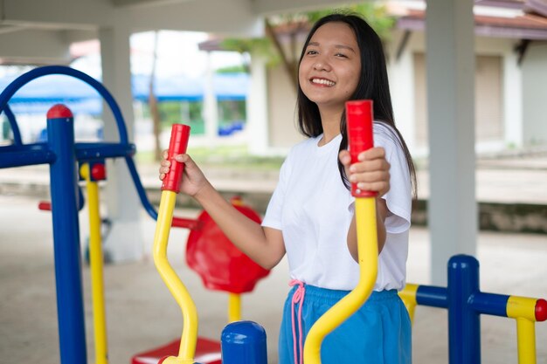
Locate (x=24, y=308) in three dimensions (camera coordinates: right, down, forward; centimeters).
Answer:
(-157, 80, 466)

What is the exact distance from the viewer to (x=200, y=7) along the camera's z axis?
20.3 ft

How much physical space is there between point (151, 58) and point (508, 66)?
6594 millimetres

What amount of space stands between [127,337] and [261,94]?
947 cm

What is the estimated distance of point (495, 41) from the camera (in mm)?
12875

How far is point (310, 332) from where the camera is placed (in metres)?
1.11

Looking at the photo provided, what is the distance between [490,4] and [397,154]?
6626 mm

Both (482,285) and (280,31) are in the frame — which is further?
(280,31)

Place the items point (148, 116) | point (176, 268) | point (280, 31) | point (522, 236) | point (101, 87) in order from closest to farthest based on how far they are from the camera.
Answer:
point (101, 87) < point (176, 268) < point (522, 236) < point (280, 31) < point (148, 116)

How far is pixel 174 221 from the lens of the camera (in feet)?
7.63

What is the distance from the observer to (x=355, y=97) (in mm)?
1388

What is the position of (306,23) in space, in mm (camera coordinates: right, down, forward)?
(488, -2370, 11047)

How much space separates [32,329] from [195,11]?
3072 mm

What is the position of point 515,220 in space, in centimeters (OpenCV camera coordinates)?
(226, 36, 692)

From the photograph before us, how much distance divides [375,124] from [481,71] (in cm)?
1236

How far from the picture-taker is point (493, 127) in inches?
520

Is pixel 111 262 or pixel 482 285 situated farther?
pixel 111 262

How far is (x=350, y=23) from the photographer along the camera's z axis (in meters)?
1.42

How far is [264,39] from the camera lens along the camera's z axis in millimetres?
11898

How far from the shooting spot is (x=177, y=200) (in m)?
9.70

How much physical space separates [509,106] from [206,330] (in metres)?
10.4

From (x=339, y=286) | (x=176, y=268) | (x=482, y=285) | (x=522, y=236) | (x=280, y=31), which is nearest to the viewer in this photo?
(x=339, y=286)

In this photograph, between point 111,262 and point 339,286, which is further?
point 111,262
